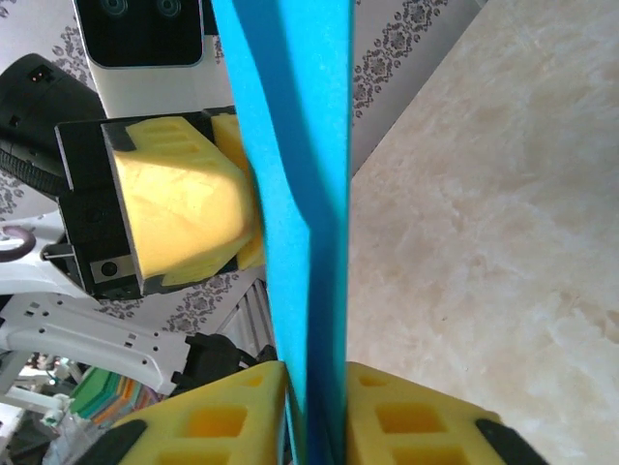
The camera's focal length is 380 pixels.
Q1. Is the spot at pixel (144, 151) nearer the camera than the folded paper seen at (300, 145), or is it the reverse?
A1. It looks like the folded paper seen at (300, 145) is nearer.

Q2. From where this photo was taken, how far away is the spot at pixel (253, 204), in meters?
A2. Its depth is about 0.090 m.

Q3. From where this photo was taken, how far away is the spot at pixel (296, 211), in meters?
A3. I'd estimate 0.065 m.

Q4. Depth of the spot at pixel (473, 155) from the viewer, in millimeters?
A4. Maybe 481 mm.

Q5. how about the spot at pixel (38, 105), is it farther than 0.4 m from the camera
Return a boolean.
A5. False

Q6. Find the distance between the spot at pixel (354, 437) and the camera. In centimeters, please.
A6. That's 6.2 cm.

